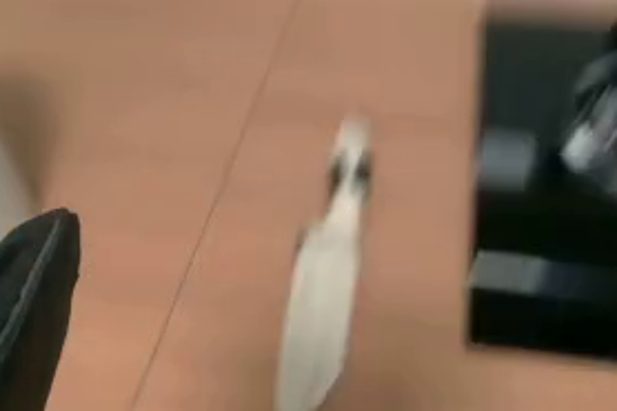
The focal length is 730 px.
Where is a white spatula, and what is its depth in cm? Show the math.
Location: (325, 265)
Endpoints: (294, 270), (356, 279)
Size in pixels = sqrt((356 - 294)^2 + (279 - 270)^2) = 63 px
Real size ≈ 3.9 cm
Distance = focal length * real size / size in pixels = 730 * 3.9 / 63 = 45.2 cm
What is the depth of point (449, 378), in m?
0.418
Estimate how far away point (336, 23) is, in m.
0.661
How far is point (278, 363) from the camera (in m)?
0.427
